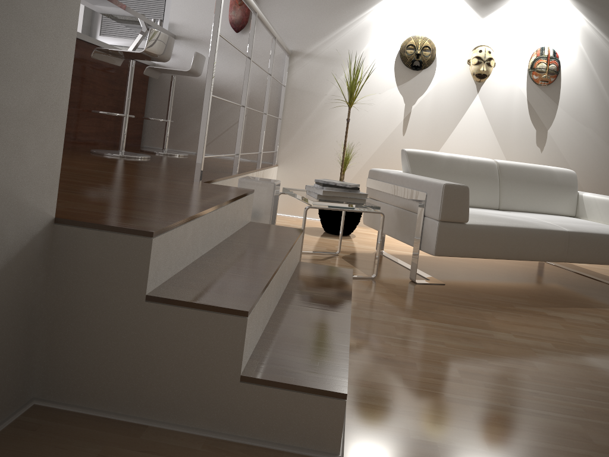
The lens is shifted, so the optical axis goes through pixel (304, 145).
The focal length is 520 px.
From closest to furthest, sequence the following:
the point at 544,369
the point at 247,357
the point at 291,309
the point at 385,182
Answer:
the point at 247,357 < the point at 291,309 < the point at 544,369 < the point at 385,182

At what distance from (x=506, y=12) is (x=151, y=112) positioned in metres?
3.32

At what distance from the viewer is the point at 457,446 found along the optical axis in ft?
4.27

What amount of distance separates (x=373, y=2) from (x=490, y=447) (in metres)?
3.92

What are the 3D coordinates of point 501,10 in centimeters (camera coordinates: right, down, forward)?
(172, -117, 454)

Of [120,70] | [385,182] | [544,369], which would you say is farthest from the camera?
[120,70]

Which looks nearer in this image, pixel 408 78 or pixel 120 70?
pixel 120 70

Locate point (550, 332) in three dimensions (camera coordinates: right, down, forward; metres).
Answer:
(1.09, 0.83, 2.30)

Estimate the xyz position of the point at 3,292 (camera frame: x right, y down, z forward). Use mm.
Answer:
(-639, 312, 1104)

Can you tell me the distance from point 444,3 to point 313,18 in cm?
117

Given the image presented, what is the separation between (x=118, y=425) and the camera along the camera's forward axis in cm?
121

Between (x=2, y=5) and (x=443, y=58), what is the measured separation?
4.05 metres

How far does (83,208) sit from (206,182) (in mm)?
1107

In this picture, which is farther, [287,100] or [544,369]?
[287,100]

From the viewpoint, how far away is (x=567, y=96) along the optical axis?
4482mm

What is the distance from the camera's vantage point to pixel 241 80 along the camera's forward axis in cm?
478

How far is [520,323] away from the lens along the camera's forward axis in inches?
93.9

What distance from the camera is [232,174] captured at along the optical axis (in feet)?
10.3

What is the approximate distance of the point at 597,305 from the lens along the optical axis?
2.89 meters

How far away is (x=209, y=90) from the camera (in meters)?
2.46

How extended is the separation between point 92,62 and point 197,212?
2.62m

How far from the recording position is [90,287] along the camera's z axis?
1252 mm
